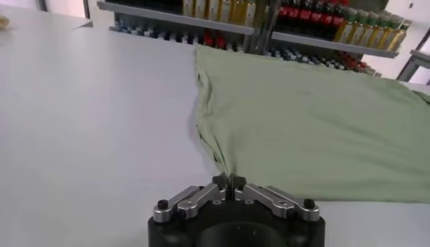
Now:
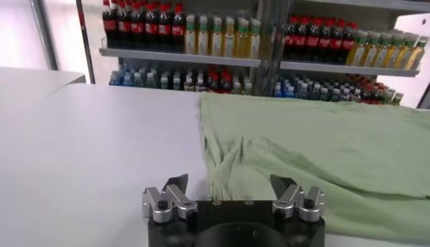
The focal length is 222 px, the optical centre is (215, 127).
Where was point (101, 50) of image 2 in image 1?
[98, 3]
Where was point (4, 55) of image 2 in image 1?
out of view
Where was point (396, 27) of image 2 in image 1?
[386, 9]
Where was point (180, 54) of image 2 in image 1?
[177, 15]
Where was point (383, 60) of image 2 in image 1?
[368, 39]
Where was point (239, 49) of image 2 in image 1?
[235, 15]
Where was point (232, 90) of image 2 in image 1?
hidden
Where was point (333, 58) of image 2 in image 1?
[322, 33]
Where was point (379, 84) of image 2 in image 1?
[362, 63]
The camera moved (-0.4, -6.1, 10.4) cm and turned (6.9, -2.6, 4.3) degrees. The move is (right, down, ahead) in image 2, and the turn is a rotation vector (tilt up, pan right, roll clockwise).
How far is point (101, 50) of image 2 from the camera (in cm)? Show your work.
Match in image 1: (98, 3)
Lens distortion: small
Corrected for the turn = (98, 3) rotated by (-6.9, 2.6, -4.3) degrees = (109, 46)
Disparity in x = 109 - 101 = 8 px, too small to triangulate
Depth by eye ≈ 120.0 cm
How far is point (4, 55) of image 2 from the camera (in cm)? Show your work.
Match in image 1: out of view, so can't triangulate
Depth by eye ≈ 180.5 cm
